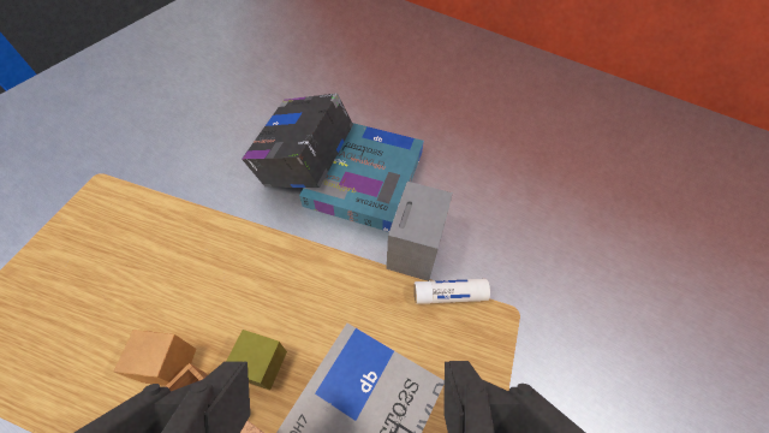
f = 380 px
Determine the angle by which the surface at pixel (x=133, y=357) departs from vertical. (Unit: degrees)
90
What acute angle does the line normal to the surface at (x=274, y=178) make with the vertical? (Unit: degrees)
90
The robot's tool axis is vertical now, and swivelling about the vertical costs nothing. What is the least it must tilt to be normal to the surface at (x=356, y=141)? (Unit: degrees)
0
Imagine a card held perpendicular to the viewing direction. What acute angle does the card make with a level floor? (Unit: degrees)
33
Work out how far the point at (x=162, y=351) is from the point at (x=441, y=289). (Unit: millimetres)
237
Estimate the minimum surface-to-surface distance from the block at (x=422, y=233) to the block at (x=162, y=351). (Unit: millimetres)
189
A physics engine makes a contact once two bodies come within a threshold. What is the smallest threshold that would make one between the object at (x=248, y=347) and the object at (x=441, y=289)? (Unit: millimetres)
125
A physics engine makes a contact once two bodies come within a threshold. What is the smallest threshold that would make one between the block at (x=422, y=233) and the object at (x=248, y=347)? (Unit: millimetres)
122
